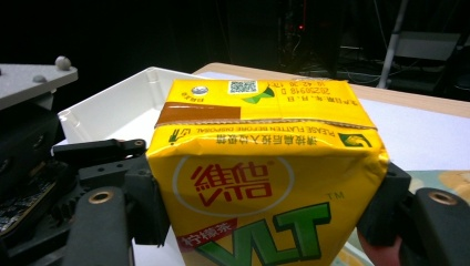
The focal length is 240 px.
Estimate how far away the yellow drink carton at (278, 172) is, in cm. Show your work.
Physical span ≈ 6.3 cm
Opposite edges: (153, 172), (385, 172)
Span in pixels = 385 - 153 = 232 px
Depth = focal length × physical span / span in pixels = 240 × 6.3 / 232 = 6.5 cm
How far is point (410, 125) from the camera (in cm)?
36.5
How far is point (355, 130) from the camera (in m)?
0.067
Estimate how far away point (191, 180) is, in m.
0.068
